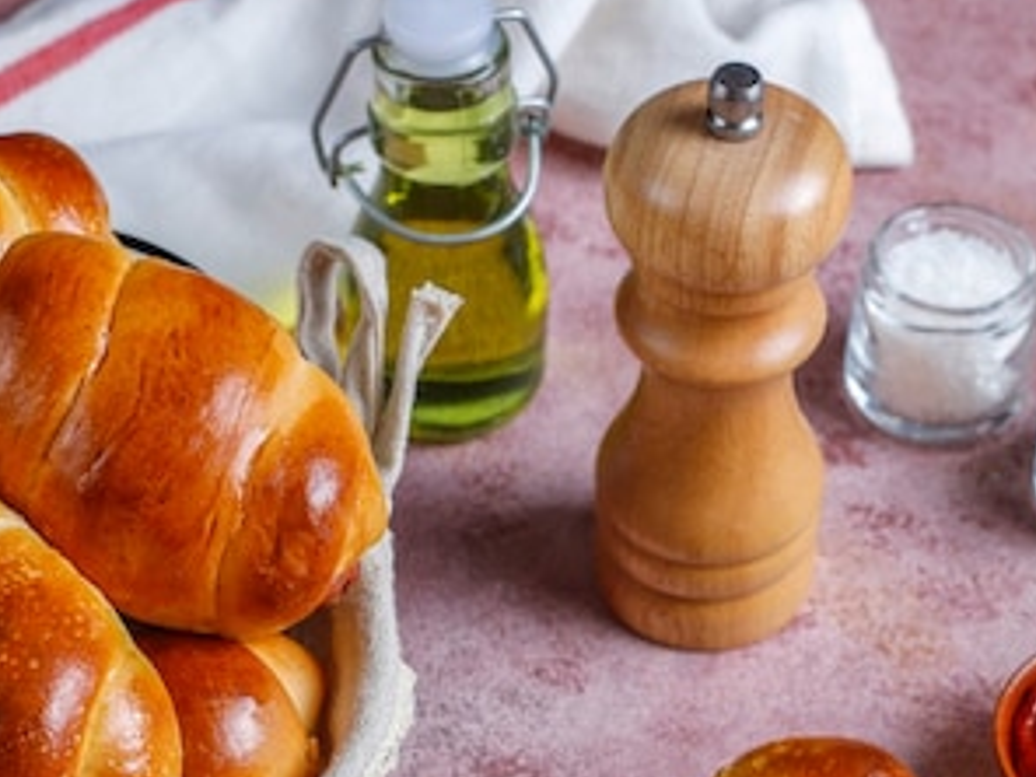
### Estimate how far from the lens the metal clamp bottle stopper is. I need it in millimeters.
About 972 millimeters

### For a 100 millimeters opening, is the metal clamp bottle stopper narrow enough? (yes/no)
Yes

